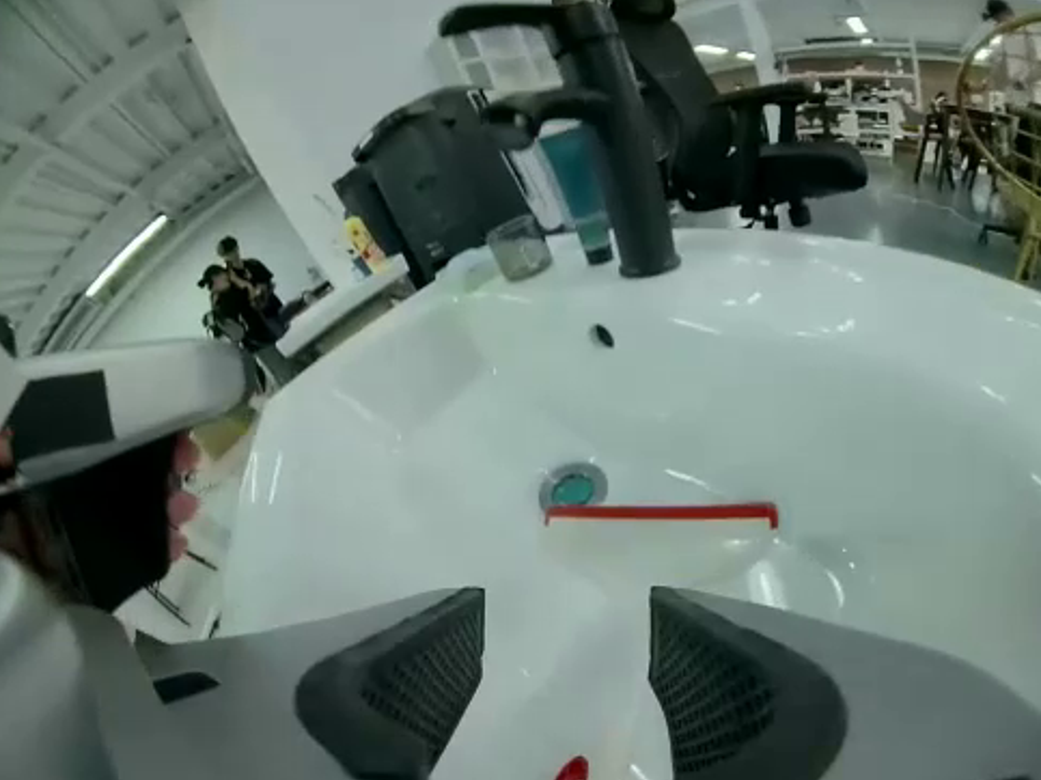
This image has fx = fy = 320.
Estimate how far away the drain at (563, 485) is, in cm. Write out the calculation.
Physical size ≈ 5.5 cm
Edges: (540, 488), (604, 481)
Apparent size = √((604 - 540)² + (488 - 481)²) = 64 px
Depth = focal length × physical size / apparent size = 320 × 5.5 / 64 = 27.5 cm
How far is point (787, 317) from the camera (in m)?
0.143
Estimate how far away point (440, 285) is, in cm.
40.6
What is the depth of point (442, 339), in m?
0.367
